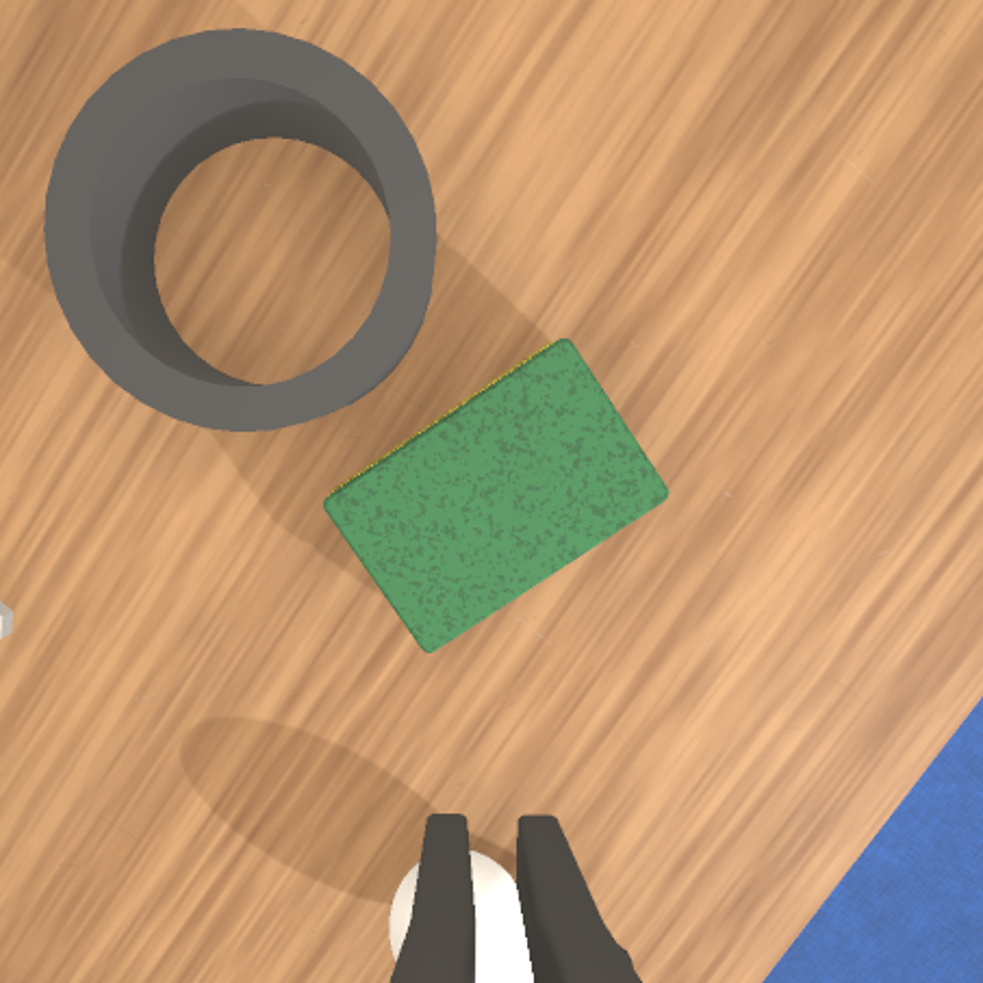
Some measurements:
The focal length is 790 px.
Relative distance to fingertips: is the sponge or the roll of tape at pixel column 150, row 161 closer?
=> the sponge
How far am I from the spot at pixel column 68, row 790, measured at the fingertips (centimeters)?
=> ~20.0 cm
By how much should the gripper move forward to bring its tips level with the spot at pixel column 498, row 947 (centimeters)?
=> ~9.8 cm
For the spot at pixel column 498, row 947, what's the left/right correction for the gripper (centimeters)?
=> right: 1.1 cm
